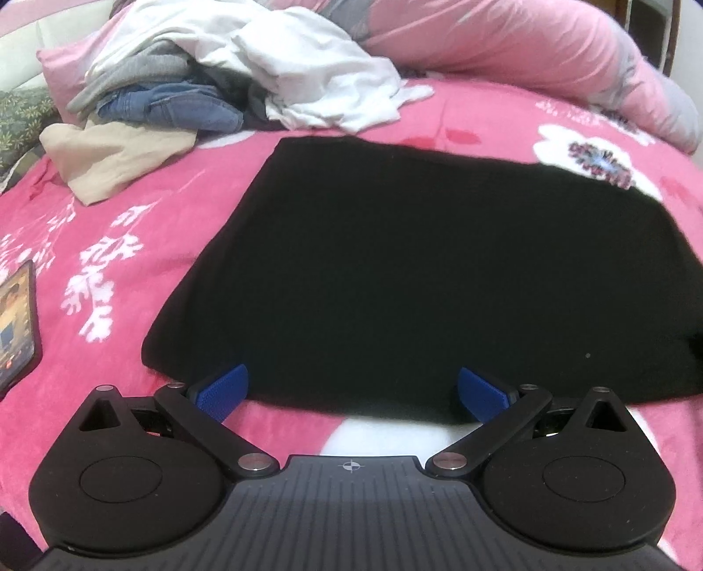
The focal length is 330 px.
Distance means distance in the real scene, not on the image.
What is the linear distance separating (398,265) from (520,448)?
0.154 metres

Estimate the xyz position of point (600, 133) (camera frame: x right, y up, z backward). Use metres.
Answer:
(0.475, 0.300, -0.447)

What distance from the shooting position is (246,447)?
2.70 inches

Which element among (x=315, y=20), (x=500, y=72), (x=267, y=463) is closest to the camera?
(x=267, y=463)

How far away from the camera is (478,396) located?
119mm

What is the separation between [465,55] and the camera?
0.500m

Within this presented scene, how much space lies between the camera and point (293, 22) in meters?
0.395

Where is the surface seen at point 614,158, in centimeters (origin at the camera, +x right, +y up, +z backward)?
(43.0, 21.6, -38.2)

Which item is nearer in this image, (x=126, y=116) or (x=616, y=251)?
(x=616, y=251)

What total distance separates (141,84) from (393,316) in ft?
1.434

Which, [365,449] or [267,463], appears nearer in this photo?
[267,463]

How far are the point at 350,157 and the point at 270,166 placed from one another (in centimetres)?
7.8

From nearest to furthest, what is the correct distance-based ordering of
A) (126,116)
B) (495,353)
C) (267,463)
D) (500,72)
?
(267,463) < (495,353) < (126,116) < (500,72)

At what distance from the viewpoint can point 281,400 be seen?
151 mm

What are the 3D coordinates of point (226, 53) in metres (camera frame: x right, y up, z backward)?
(-0.171, 0.320, -0.337)

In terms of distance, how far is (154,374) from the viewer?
6.26 inches

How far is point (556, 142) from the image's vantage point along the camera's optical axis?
0.389 meters

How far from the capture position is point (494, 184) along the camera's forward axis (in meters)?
0.285

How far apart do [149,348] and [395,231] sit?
17.6cm

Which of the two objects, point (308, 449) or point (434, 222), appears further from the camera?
point (434, 222)

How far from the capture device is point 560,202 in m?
0.259

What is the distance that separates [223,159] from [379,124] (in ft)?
0.661

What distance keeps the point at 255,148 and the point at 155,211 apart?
0.146 meters
